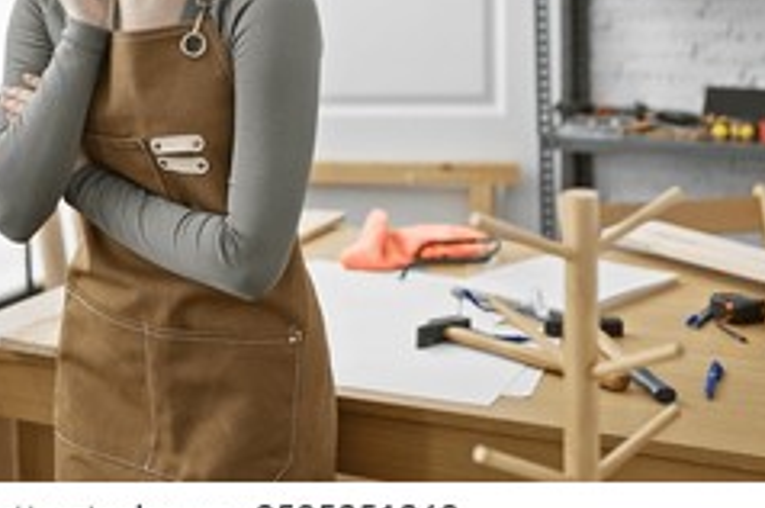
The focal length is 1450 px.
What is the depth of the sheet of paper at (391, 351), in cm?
176.9
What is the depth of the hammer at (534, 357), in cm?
174.6
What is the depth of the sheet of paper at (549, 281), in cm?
204.9
